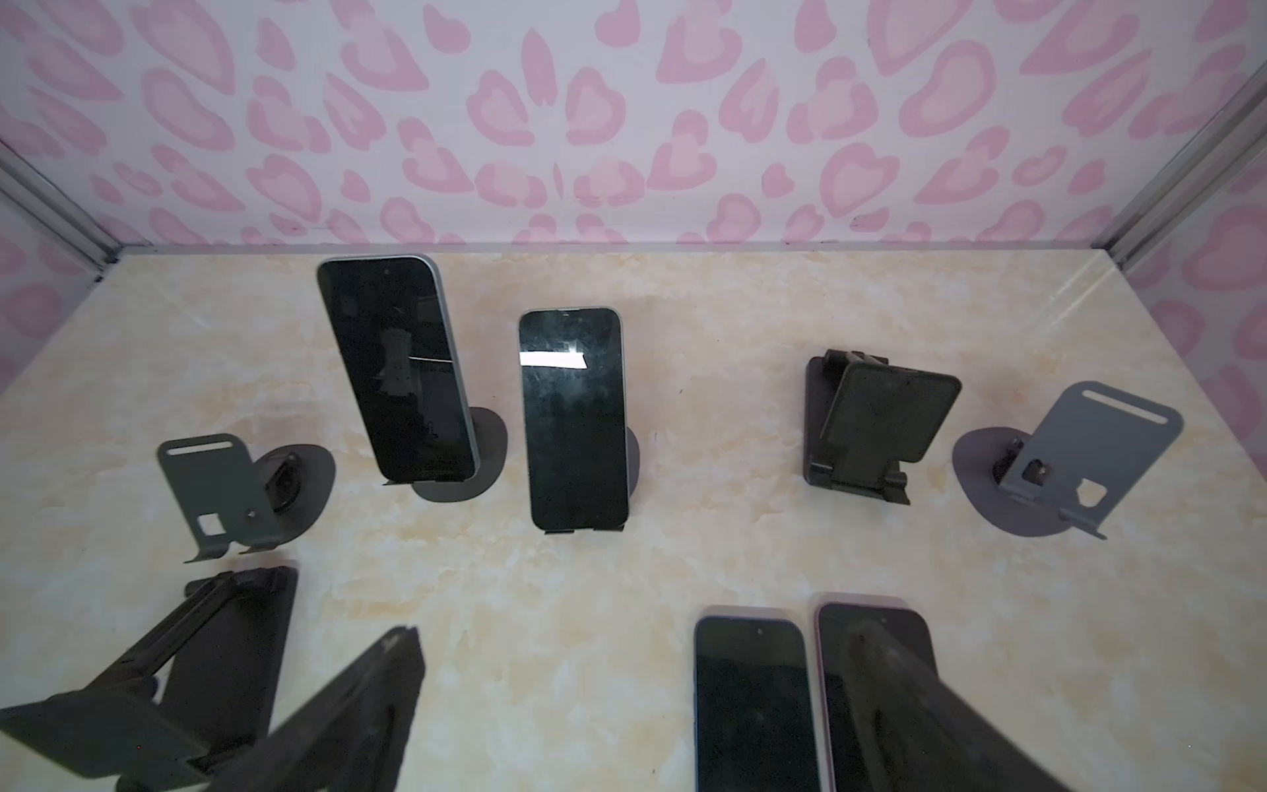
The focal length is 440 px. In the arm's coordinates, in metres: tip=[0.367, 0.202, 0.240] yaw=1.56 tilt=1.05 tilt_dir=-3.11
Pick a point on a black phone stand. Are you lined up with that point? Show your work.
Black phone stand: at (266, 518)
Spot straight below the gripper: (652, 689)
Gap right in the picture ≈ -0.276 m
Gap up in the picture ≈ 0.098 m
Picture right, in the arm's axes = (cos(yaw), sin(yaw)) = (cos(1.56), sin(1.56)) = (0.011, 1.000)
Picture up, in the arm's axes = (-sin(yaw), cos(yaw)) = (-1.000, 0.011)
Move = gap right * picture right + gap up * picture up = -0.276 * (0.011, 1.000) + 0.098 * (-1.000, 0.011) = (-0.101, -0.275) m
Target = tip + move = (0.367, 0.202) + (-0.101, -0.275) = (0.266, -0.073) m
Length of the move = sqrt((-0.101)^2 + (-0.275)^2) = 0.293 m
Lined up (within 0.02 m)? 0.293 >= 0.02, so no
